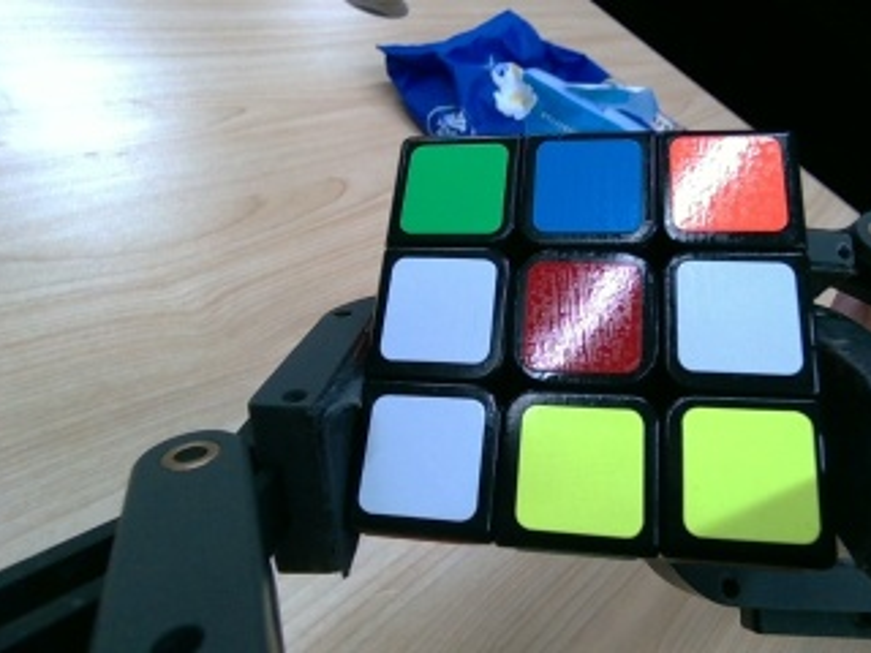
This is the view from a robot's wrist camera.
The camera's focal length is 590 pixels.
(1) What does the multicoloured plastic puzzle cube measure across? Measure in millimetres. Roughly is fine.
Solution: 60
